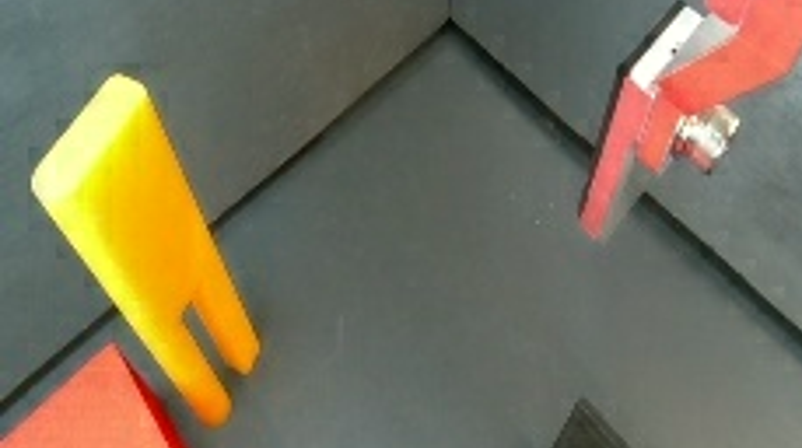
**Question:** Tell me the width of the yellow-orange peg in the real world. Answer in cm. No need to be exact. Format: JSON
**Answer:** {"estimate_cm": 4}

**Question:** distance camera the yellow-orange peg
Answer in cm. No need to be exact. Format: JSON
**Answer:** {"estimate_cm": 18}

